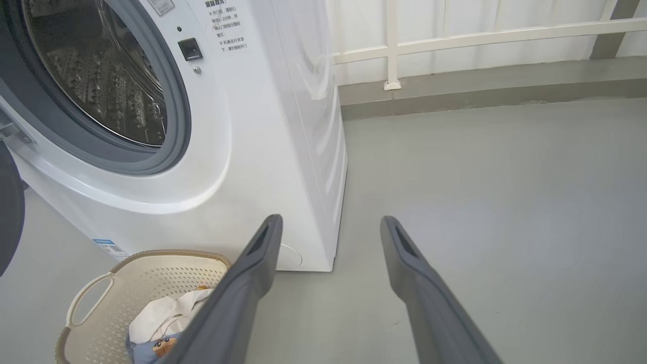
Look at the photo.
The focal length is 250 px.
> Tell me how far into the scene the spot at (x=60, y=321) sits, measured from the camera. A rough figure will do.
~57 centimeters
> For this image, determine the depth of the low grey kerb at (x=479, y=83). A rough figure will do.
~96 centimeters
> Estimate the distance that separates the white railing at (x=485, y=39) and the low grey kerb at (x=479, y=83). A rough figure will do.
~16 centimeters
> Need depth of the pale wall at (x=465, y=16) from the camera. A rough figure will do.
~90 centimeters
> From the camera, how far is the white railing at (x=485, y=39)? A rough figure will do.
~92 centimeters
> Out of the spot at (x=72, y=271) and the spot at (x=75, y=17), which is closer in?
the spot at (x=75, y=17)
